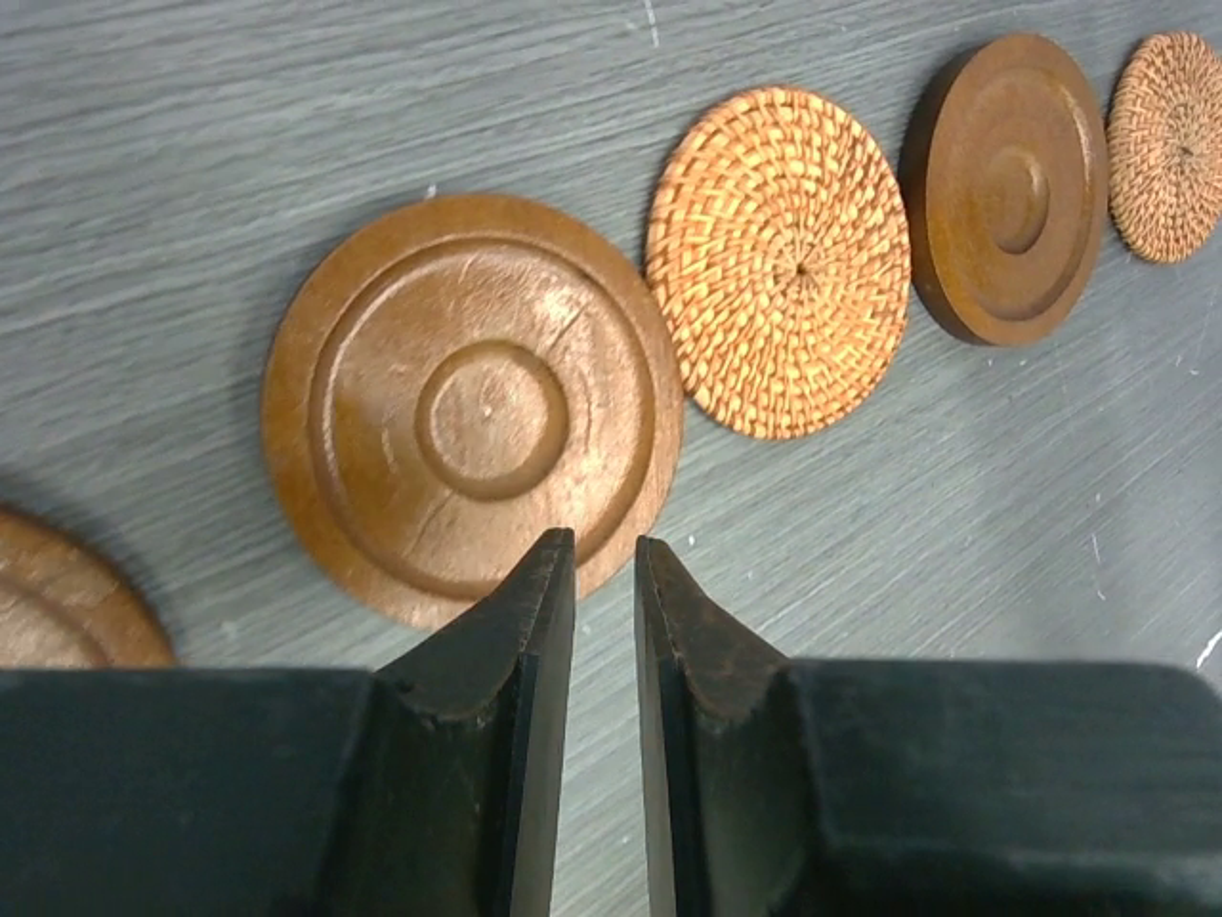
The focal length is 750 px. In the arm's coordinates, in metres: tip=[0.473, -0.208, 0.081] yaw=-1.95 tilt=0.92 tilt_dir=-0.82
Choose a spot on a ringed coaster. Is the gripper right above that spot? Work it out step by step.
Ringed coaster: pixel (472, 405)
Spot straight below the gripper: (507, 512)
Gap right in the image ≈ -0.009 m
Gap up in the image ≈ 0.027 m
Image right, in the arm's axes = (cos(yaw), sin(yaw)) = (cos(-1.95), sin(-1.95)) = (-0.370, -0.929)
Image up, in the arm's axes = (-sin(yaw), cos(yaw)) = (0.929, -0.370)
Move = gap right × image right + gap up × image up = -0.009 × (-0.370, -0.929) + 0.027 × (0.929, -0.370) = (0.028, -0.002) m
Goal = tip + move = (0.473, -0.208) + (0.028, -0.002) = (0.501, -0.210) m
Length of the move = √(0.028² + (-0.002)²) = 0.028 m
Lined up (within 0.02 m)? 0.028 ≥ 0.02, so no
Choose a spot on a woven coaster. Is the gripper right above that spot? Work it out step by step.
Woven coaster: pixel (781, 260)
Spot straight below the gripper: (507, 512)
Gap right in the image ≈ 0.089 m
Gap up in the image ≈ 0.072 m
Image right, in the arm's axes = (cos(yaw), sin(yaw)) = (cos(-1.95), sin(-1.95)) = (-0.370, -0.929)
Image up, in the arm's axes = (-sin(yaw), cos(yaw)) = (0.929, -0.370)
Move = gap right × image right + gap up × image up = 0.089 × (-0.370, -0.929) + 0.072 × (0.929, -0.370) = (0.034, -0.109) m
Goal = tip + move = (0.473, -0.208) + (0.034, -0.109) = (0.507, -0.317) m
Length of the move = √(0.034² + (-0.109)²) = 0.114 m
Lined up (within 0.02 m)? 0.114 ≥ 0.02, so no
